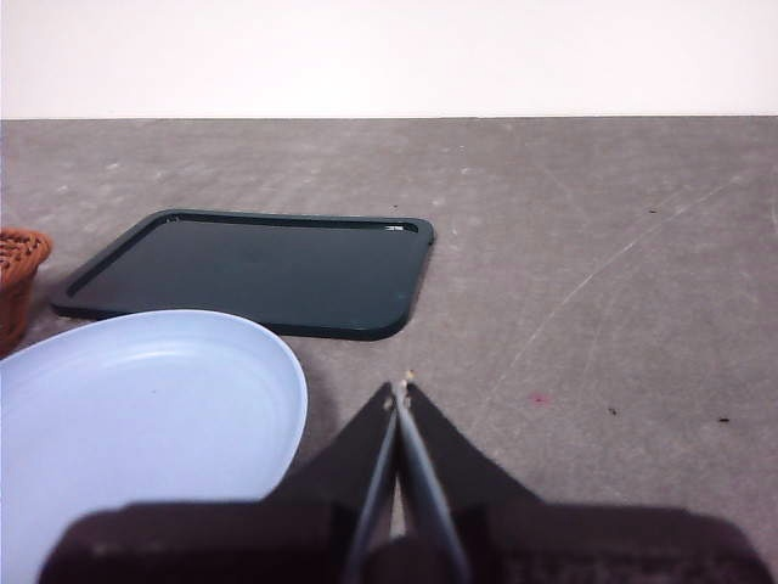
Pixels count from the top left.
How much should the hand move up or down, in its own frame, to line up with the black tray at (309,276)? down 2.6 inches
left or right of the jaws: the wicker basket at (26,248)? left
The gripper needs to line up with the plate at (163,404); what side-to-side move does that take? left 5.3 inches
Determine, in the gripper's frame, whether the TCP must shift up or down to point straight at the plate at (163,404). down
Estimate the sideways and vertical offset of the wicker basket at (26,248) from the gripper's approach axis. left 9.4 inches, down 1.2 inches
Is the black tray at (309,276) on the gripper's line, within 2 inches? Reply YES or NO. NO
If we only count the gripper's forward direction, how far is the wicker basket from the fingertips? 9.3 inches
